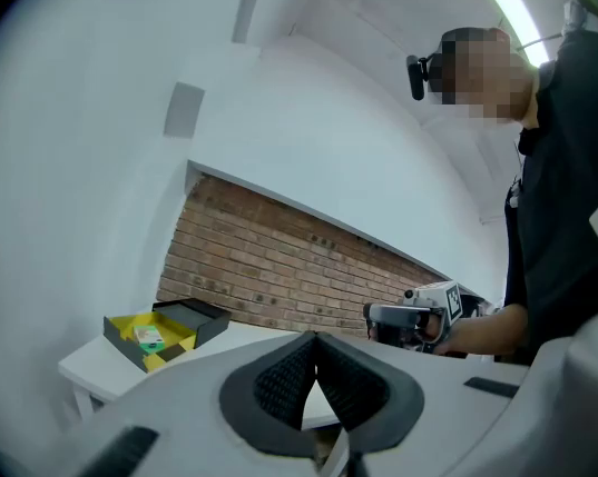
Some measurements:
Input: Depth to point (369,176), please. Tell me briefly.
Output: The distance between the lens and point (369,176) is 106.5 cm.
Input: Let me know how far beyond point (164,320) point (375,248) sits along the viewing direction. Answer in a sentence.
Output: The distance from the camera to point (375,248) minus the distance to point (164,320) comes out to 72.7 cm.
Input: I'm wondering how far point (427,254) is from point (164,320). Tell me briefly.
Output: The distance of point (164,320) from point (427,254) is about 177.7 cm.
Input: how far away is point (326,184) from the camera in this shot
Tell me briefly.
Output: The z-distance from the camera to point (326,184) is 92.9 cm.
Input: Tell me by how much point (427,254) is farther from the camera than point (225,262). Tell me briefly.
Output: Relative to point (225,262), point (427,254) is further back by 41.5 cm.
Input: Tell me the distance from the camera to point (176,184). Answer in a sentence.
Output: From the viewpoint of this photo, point (176,184) is 67.0 cm away.
Input: From point (176,184), how far is point (369,176)? Answer in a sentence.
Output: The real-world distance between point (176,184) and point (369,176) is approximately 111.3 cm.
